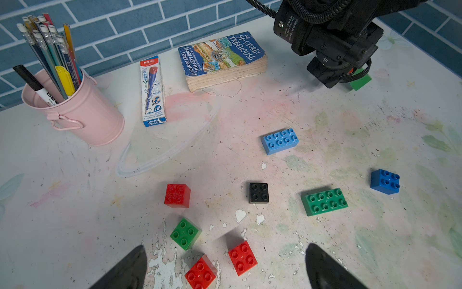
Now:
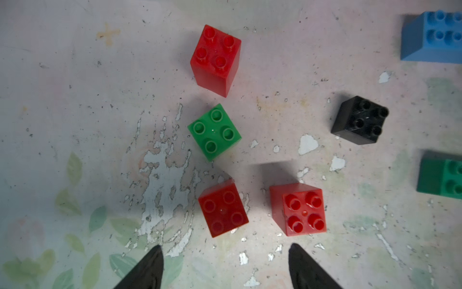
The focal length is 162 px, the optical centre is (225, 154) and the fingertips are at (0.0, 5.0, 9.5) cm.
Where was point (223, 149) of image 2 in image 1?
[190, 241]
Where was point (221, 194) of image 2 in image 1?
[196, 267]
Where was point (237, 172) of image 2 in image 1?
[207, 248]
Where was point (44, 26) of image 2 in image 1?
[80, 209]
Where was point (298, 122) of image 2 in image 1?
[231, 205]
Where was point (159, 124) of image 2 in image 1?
[154, 238]
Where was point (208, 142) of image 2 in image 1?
[182, 240]
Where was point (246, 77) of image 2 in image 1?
[196, 192]
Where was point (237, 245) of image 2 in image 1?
out of view
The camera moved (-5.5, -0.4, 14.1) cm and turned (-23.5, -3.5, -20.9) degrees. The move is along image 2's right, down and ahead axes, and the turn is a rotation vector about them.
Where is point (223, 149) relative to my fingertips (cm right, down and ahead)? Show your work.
Match in image 1: (190, 241)
Lens distortion: small, but non-square pixels can throw off triangulation
Estimated depth ≈ 12.5 cm
Right of the camera = (x - centre x) · depth / focal length = (223 - 225) · 12.5 / 162 = -0.2 cm
Down from the camera = (y - centre y) · depth / focal length = (149 - 154) · 12.5 / 162 = -0.4 cm
From the fingertips = (right, down, depth) - fingertips = (-0.2, -0.4, 12.5) - (0.0, 5.0, 9.5) = (-0.2, -5.4, 3.0) cm
Between the fingers? no
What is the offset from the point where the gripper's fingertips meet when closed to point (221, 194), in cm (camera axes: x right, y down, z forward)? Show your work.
Match in image 1: (196, 267)
Lens distortion: small, but non-square pixels can throw off triangulation
Estimated depth ≈ 12.7 cm
Right of the camera ≈ -0.4 cm
Down from the camera ≈ 3.0 cm
From the fingertips = (right, down, depth) - fingertips = (-0.4, 3.0, 12.7) - (0.0, 5.0, 9.5) = (-0.4, -2.0, 3.2) cm
Between the fingers? no
